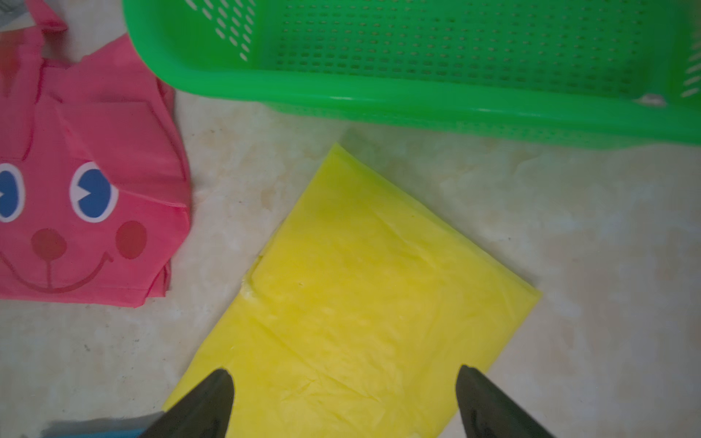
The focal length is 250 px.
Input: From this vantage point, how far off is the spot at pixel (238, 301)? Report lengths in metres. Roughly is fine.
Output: 0.21 metres
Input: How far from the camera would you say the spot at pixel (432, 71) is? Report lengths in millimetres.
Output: 199 millimetres
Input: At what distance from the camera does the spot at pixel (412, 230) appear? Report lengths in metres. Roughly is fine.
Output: 0.19 metres
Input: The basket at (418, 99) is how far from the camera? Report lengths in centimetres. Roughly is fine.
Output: 12 centimetres
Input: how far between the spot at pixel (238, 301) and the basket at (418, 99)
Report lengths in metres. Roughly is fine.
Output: 0.19 metres
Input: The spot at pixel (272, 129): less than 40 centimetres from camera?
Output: yes
